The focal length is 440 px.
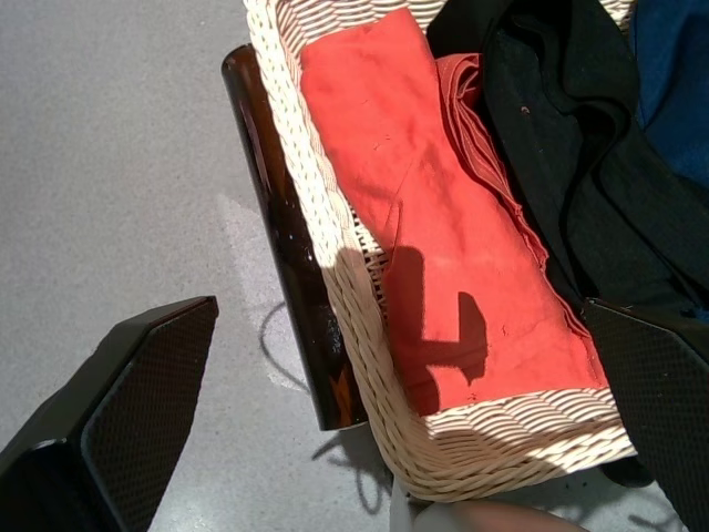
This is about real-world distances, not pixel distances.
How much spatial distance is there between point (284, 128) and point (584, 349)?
226mm

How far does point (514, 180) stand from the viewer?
10.28 inches

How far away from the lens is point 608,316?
8.5cm

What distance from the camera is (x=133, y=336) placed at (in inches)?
3.24

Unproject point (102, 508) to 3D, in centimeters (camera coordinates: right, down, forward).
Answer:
(-4.0, 3.8, 6.7)

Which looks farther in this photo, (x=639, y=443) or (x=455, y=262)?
(x=455, y=262)

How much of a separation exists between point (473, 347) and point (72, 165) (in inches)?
28.79

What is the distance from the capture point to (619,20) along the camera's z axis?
329 mm

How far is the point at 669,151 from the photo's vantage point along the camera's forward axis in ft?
0.961

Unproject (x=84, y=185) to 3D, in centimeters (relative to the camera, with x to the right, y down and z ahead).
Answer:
(-43.7, -13.6, 69.9)

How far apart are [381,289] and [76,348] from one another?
1.960ft

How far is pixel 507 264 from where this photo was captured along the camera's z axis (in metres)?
0.250

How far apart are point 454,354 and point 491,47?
173 mm

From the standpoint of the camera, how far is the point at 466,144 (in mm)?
257

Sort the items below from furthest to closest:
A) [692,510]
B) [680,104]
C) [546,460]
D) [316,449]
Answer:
[316,449] → [680,104] → [546,460] → [692,510]

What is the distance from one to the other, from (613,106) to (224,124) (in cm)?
59.4

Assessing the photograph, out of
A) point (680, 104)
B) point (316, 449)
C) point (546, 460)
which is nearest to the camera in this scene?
point (546, 460)

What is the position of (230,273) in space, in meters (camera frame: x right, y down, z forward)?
(-0.188, 0.006, 0.666)

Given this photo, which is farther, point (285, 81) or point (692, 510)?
point (285, 81)

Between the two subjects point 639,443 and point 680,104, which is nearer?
point 639,443

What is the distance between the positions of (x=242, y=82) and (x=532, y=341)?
0.261 m

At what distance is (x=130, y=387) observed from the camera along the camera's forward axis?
7.6 centimetres

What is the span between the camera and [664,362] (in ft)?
0.230
